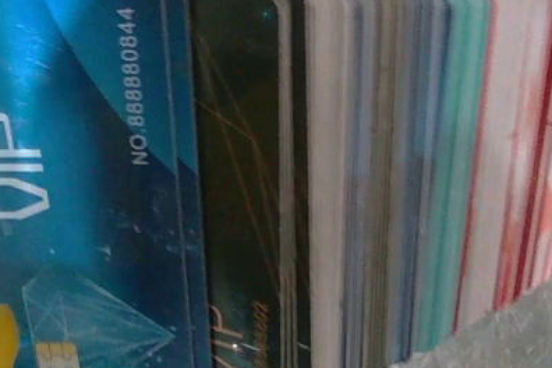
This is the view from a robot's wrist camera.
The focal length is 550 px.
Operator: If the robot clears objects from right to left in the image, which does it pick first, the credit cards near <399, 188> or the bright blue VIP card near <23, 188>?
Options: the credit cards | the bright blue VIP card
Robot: the credit cards
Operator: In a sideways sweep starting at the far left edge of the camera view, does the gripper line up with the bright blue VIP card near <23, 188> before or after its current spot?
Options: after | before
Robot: before
